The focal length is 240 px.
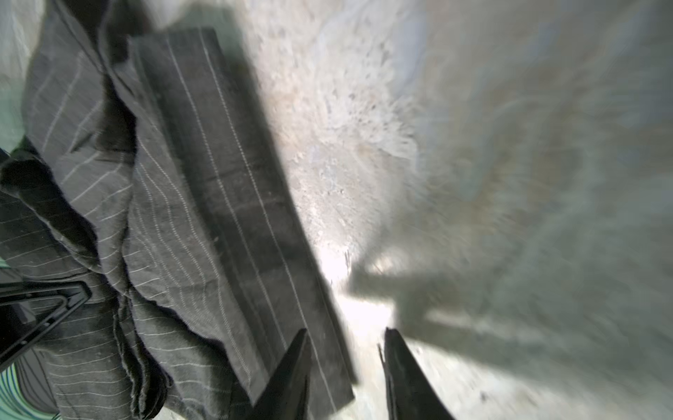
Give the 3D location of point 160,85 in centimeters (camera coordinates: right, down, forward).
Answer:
(-6.8, -4.2, 8.7)

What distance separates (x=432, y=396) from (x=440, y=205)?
0.166 ft

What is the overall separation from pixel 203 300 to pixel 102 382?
0.639ft

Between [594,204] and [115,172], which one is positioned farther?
[115,172]

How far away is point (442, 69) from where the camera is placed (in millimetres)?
67

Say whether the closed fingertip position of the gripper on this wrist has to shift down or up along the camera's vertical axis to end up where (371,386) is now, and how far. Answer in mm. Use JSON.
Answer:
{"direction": "down", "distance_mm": 34}

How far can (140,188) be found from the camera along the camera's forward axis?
11.9 centimetres

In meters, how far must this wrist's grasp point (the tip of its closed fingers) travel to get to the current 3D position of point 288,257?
0.040

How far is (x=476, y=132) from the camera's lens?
68 mm

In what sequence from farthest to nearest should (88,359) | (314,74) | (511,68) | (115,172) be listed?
(88,359) > (115,172) > (314,74) > (511,68)

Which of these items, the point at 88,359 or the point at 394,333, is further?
the point at 88,359

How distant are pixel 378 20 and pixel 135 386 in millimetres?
320

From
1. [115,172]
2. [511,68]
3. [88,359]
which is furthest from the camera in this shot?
[88,359]

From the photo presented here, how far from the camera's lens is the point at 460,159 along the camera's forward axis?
0.236 ft

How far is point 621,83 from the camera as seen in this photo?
0.053 meters

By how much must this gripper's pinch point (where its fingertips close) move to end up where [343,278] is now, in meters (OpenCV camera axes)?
(0.001, -0.020, 0.012)

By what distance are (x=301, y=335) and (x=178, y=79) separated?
101 mm

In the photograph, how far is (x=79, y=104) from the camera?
0.114 metres

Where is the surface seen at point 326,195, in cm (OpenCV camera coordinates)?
(-0.7, -0.4, 9.6)

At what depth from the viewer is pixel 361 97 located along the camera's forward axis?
79 millimetres

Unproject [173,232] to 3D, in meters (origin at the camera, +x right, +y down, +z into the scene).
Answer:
(-0.088, 0.012, 0.121)

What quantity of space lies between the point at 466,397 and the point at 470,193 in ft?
0.263

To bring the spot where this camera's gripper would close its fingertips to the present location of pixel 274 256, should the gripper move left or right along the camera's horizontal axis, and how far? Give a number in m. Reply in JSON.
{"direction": "left", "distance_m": 0.030}

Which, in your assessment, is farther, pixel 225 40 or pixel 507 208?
pixel 225 40

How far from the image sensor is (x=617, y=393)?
0.234 ft

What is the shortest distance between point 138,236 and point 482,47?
0.187 metres

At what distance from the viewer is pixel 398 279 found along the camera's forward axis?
94 millimetres
